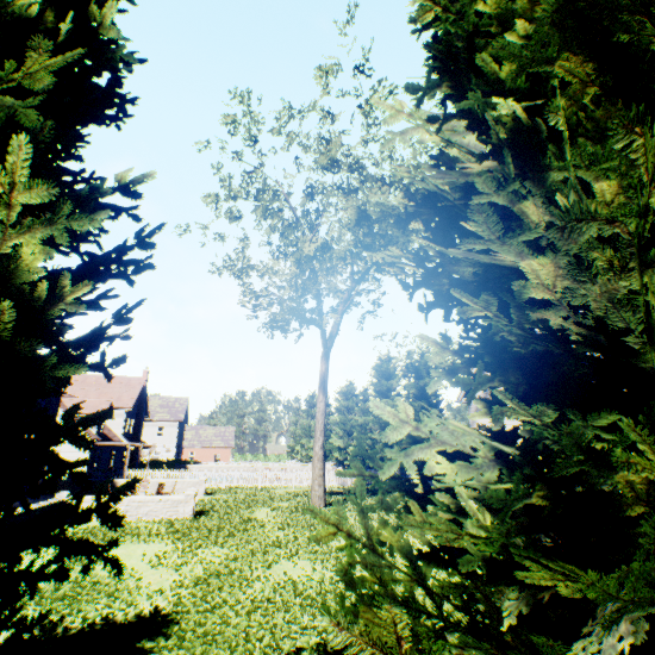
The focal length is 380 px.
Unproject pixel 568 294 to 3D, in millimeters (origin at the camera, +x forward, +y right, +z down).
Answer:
(2243, 1375, -192)

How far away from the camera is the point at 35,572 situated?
7.06 feet

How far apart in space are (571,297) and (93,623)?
33.3 feet

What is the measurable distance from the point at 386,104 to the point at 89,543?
190 inches

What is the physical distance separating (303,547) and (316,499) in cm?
820

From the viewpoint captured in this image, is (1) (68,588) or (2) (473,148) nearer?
(2) (473,148)

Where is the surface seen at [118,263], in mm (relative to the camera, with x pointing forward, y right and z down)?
(2688, -1524, -467)

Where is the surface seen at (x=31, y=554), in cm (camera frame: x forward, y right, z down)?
(1078, -847, 647)

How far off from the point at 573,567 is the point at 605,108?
2.67 m

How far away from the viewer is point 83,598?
8.56 metres

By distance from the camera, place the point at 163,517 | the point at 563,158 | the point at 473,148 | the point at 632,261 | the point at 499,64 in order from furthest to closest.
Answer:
the point at 163,517 → the point at 473,148 → the point at 499,64 → the point at 563,158 → the point at 632,261

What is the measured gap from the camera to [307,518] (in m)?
16.6

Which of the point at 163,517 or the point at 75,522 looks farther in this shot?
the point at 163,517

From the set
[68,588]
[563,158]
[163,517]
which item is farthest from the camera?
[163,517]

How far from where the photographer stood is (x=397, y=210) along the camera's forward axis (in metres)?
20.6

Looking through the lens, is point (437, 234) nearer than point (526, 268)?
No

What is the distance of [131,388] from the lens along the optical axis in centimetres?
4511

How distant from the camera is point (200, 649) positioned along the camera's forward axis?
7.02 m

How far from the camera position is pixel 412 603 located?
8.02 ft

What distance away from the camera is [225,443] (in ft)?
261

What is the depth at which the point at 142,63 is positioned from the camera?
10.8 ft

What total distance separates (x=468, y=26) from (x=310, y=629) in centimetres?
990

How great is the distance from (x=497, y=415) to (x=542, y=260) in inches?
35.0
